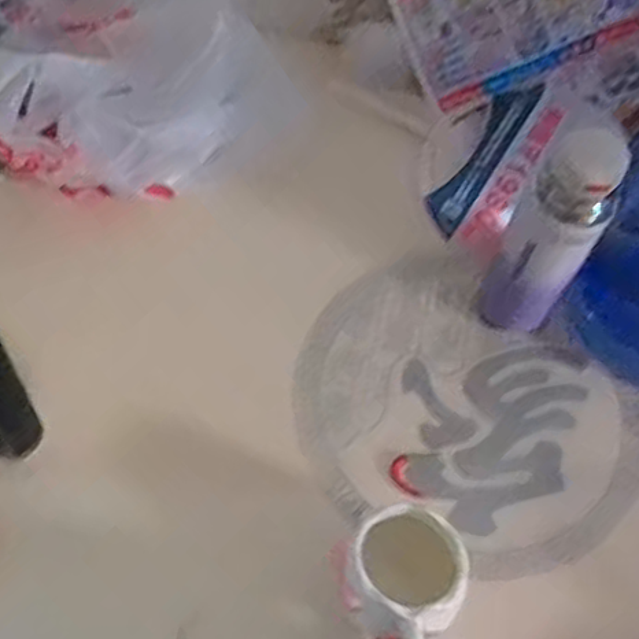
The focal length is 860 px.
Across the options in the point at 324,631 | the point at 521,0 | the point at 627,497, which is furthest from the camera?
the point at 521,0

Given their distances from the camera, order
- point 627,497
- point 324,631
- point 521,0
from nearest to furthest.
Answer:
1. point 324,631
2. point 627,497
3. point 521,0

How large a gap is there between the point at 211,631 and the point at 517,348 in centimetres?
36.6

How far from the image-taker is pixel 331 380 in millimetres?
745

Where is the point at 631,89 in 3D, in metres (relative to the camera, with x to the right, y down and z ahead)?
(0.312, -0.226, 0.904)

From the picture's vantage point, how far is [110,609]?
63.6 centimetres

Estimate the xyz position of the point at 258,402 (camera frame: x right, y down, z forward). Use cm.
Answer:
(-5.3, 7.3, 73.0)

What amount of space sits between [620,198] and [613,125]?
22.9 cm

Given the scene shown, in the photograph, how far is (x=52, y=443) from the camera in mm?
690

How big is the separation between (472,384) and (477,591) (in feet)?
0.606

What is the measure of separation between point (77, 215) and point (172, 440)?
0.251 metres

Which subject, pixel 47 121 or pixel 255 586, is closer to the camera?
pixel 255 586

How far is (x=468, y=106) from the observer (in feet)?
3.033

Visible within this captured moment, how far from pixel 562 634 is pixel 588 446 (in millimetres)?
160

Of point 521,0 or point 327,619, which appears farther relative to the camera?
point 521,0

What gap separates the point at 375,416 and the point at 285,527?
125mm

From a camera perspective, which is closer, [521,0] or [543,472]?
[543,472]

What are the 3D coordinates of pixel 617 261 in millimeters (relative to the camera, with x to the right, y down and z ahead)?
(250, -45, 740)

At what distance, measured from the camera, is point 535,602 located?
0.667 metres

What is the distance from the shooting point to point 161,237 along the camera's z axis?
2.632 feet

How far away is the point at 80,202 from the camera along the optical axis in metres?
0.824

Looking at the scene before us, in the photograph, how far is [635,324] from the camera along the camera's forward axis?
0.759m

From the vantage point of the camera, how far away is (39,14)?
2.738 ft
